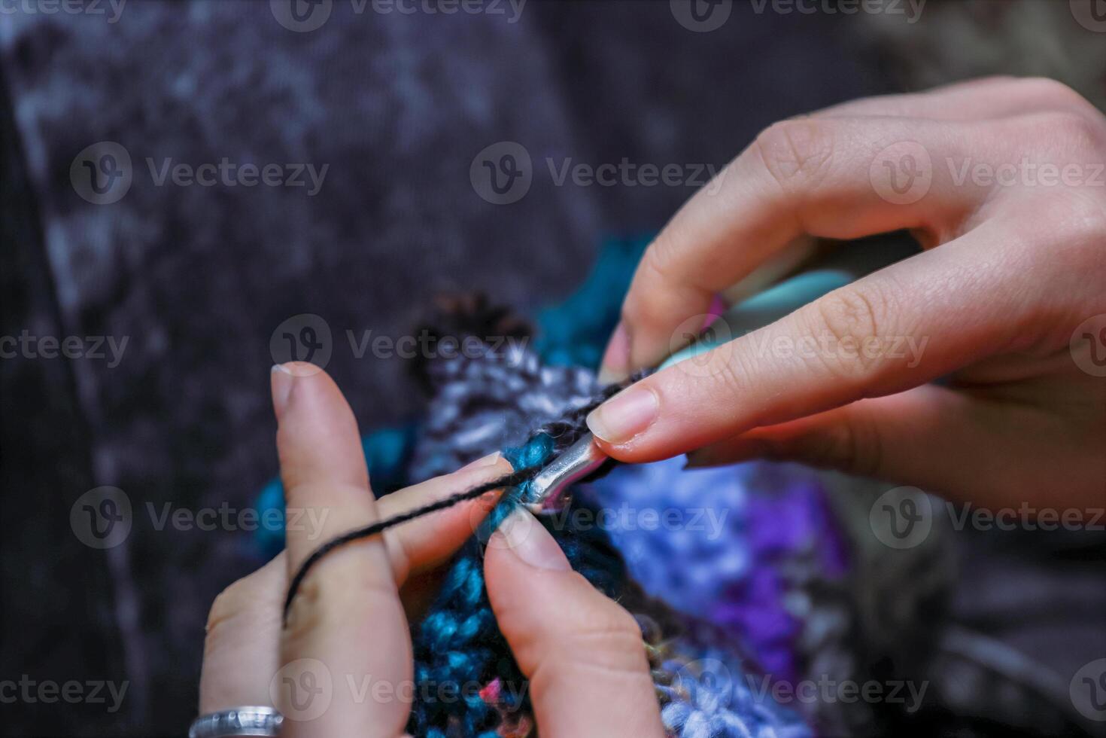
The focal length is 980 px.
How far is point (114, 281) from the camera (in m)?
0.190
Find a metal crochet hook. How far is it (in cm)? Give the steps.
Position in the image: (736, 323)
Endpoints: (524, 502), (837, 270)
Size in the image = √((837 - 524)² + (502 - 270)²) = 390 px
Actual size ≈ 6.0 cm
Distance from the camera = focal length · actual size / size in the image = 980 · 6.0 / 390 = 15.1 cm
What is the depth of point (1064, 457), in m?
0.150
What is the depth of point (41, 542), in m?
0.183
